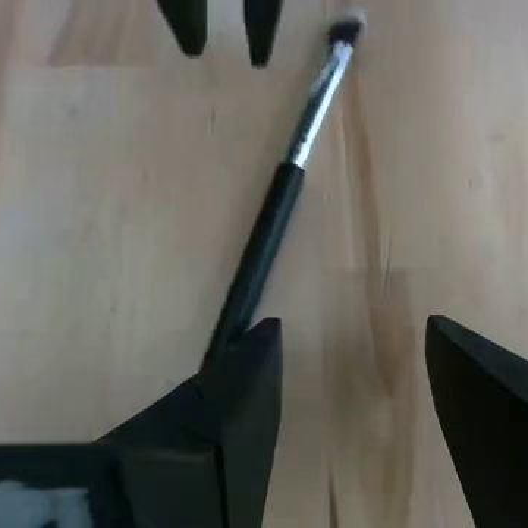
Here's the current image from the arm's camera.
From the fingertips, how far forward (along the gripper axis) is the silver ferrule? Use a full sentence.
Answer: Looking down the gripper's axis, the fingertips are behind the silver ferrule by 52 mm.
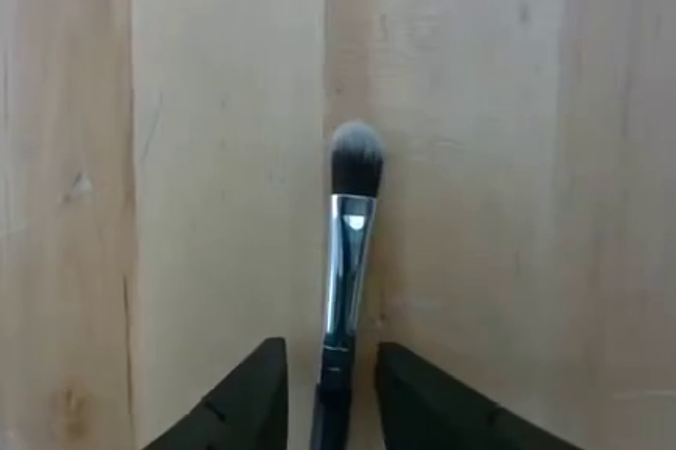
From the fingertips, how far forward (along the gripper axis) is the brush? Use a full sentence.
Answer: Looking down the gripper's axis, the fingertips are behind the brush by 11 mm.
